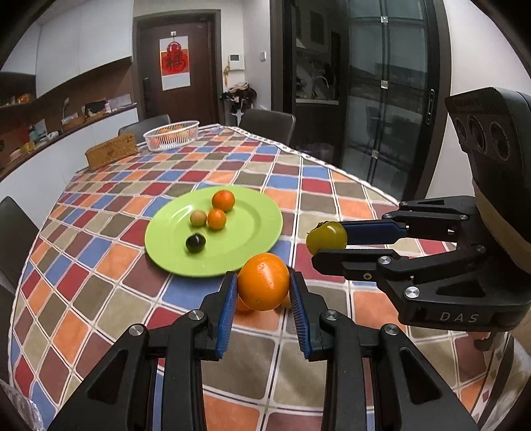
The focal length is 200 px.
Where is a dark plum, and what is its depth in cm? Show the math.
Position in the image: (195, 243)
Edges: (186, 248), (205, 239)
Size in pixels = √((205 − 186)² + (248 − 239)²) = 21 px
True size ≈ 2.9 cm
Depth = focal length × true size / size in pixels = 200 × 2.9 / 21 = 27.6 cm
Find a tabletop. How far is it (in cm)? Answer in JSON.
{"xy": [100, 298], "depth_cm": 20.5}
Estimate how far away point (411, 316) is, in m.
0.06
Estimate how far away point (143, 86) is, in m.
1.53
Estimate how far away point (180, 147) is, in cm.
73.7
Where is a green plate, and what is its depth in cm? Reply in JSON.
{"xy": [252, 232], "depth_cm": 30.8}
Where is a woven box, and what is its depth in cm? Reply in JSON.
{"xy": [111, 154], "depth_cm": 67.7}
